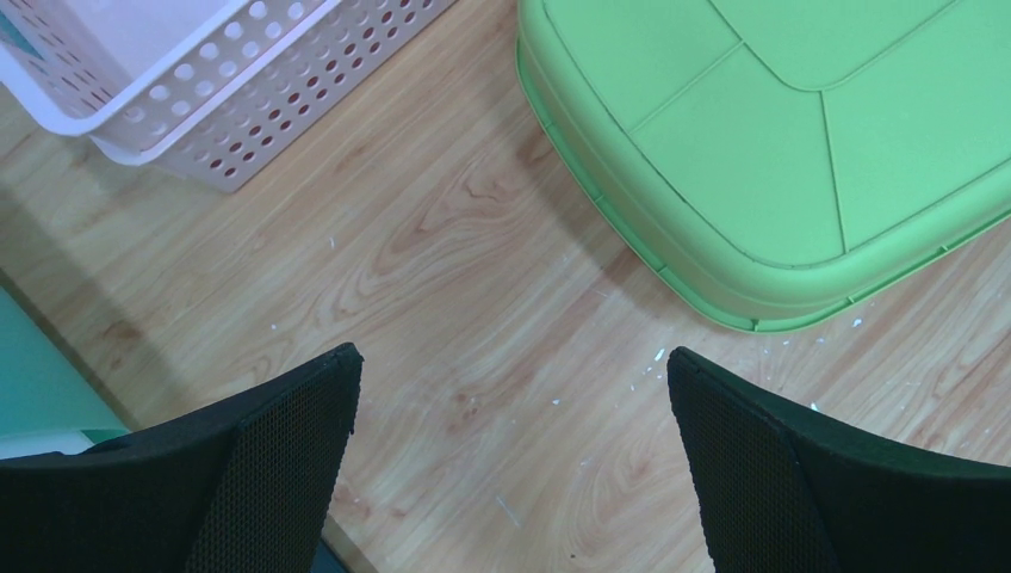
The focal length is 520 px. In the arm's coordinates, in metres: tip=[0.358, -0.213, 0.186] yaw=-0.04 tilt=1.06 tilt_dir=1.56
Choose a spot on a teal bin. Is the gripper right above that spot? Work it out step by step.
Teal bin: pixel (781, 131)
Spot straight below the gripper: (524, 373)
Gap right in the image ≈ 0.114 m
Gap up in the image ≈ 0.105 m
Image right, in the arm's axes = (cos(yaw), sin(yaw)) = (cos(-0.04), sin(-0.04)) = (0.999, -0.040)
Image up, in the arm's axes = (-sin(yaw), cos(yaw)) = (0.040, 0.999)
Move = gap right · image right + gap up · image up = 0.114 · (0.999, -0.040) + 0.105 · (0.040, 0.999) = (0.118, 0.100) m
Target = tip + move = (0.358, -0.213) + (0.118, 0.100) = (0.476, -0.113) m
Distance to move = √(0.118² + 0.100²) = 0.155 m
Lined up (within 0.02 m)? 0.155 ≥ 0.02, so no
